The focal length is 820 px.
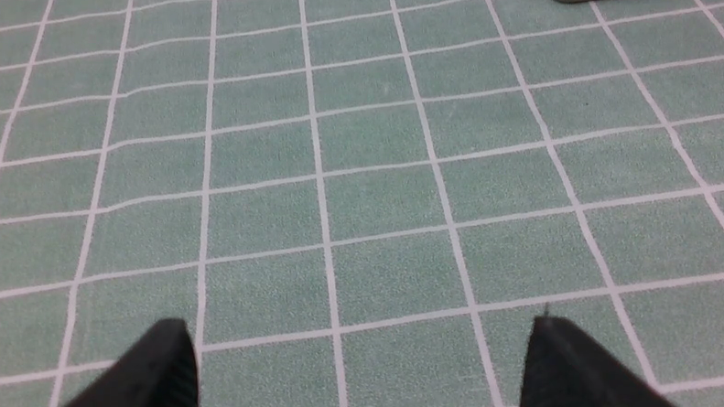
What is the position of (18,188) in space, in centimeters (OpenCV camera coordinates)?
(-14.8, -0.6, 35.3)

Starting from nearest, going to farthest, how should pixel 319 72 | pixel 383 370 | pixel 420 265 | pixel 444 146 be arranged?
1. pixel 383 370
2. pixel 420 265
3. pixel 444 146
4. pixel 319 72

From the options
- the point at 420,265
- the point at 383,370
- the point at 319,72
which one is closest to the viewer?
the point at 383,370

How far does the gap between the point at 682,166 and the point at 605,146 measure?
3.0cm

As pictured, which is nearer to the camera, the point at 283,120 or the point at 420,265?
the point at 420,265

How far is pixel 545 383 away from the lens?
0.356 ft

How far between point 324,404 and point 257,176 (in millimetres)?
114

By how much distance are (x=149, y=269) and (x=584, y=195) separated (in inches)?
6.63

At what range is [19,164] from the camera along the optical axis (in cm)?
36.5

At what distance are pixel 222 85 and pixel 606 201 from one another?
18.5 cm

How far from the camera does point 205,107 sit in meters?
0.382

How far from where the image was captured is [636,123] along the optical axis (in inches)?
13.66

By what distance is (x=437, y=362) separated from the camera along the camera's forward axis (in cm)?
27.2

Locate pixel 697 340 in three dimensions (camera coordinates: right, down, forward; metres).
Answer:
(0.108, 0.044, 0.271)

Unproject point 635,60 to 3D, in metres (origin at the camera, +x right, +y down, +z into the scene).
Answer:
(0.124, -0.065, 0.377)

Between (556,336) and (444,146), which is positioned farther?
(444,146)

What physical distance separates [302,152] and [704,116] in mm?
168

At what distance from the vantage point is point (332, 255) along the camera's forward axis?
12.17 inches

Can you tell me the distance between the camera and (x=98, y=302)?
302 mm

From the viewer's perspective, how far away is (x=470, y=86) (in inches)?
14.77

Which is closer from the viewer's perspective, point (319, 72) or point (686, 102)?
point (686, 102)

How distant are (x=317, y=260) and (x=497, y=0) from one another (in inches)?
7.55

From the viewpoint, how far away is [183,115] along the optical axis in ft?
1.244
